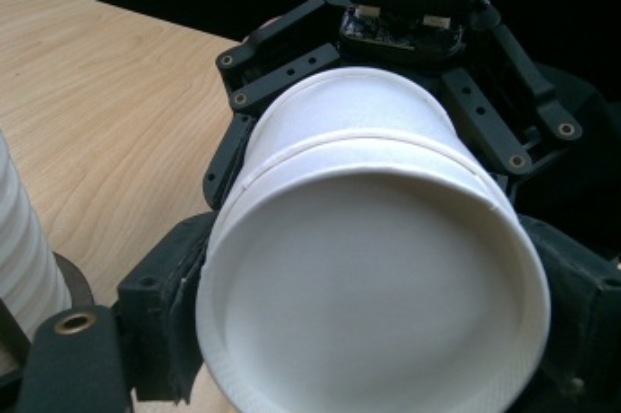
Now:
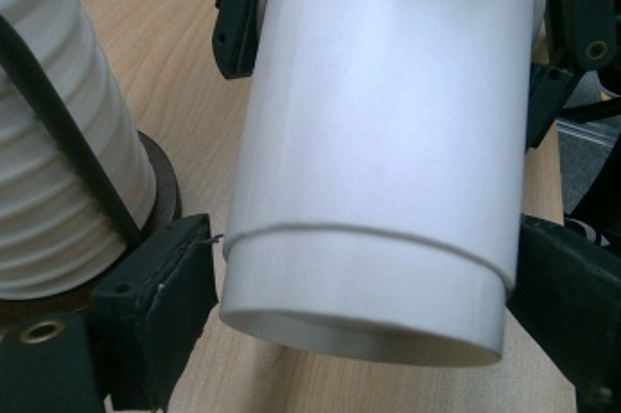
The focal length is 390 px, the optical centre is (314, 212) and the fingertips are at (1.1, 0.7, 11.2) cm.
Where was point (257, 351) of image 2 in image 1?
out of view
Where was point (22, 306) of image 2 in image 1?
out of view
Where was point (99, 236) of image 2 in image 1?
out of view
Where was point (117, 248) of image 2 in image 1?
[3, 368]
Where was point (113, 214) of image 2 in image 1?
[2, 334]
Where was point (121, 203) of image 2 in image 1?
[12, 321]
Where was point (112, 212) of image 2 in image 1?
[0, 332]
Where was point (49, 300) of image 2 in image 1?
out of view
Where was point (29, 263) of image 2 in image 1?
out of view
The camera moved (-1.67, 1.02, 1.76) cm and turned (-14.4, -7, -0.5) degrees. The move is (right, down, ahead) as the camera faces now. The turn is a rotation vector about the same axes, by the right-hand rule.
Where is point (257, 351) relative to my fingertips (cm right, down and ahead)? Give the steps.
In image 1: out of view, so can't triangulate
Estimated depth: about 15.5 cm
Right of the camera = (x - centre x) * depth / focal length = (257 - 314) * 15.5 / 390 = -2.3 cm
Down from the camera = (y - centre y) * depth / focal length = (351 - 212) * 15.5 / 390 = 5.5 cm
Offset = (right, down, depth) - fingertips = (-2.3, 5.5, 15.5) - (1.1, 0.7, 11.2) = (-3.4, 4.8, 4.3) cm
If I closed now, would that point be between the fingertips? no
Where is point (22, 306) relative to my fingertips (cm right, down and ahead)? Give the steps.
In image 1: out of view, so can't triangulate
Estimated depth: about 14.3 cm
Right of the camera = (x - centre x) * depth / focal length = (22 - 314) * 14.3 / 390 = -10.7 cm
Down from the camera = (y - centre y) * depth / focal length = (306 - 212) * 14.3 / 390 = 3.4 cm
Offset = (right, down, depth) - fingertips = (-10.7, 3.4, 14.3) - (1.1, 0.7, 11.2) = (-11.8, 2.7, 3.1) cm
If I closed now, would that point be between the fingertips? no
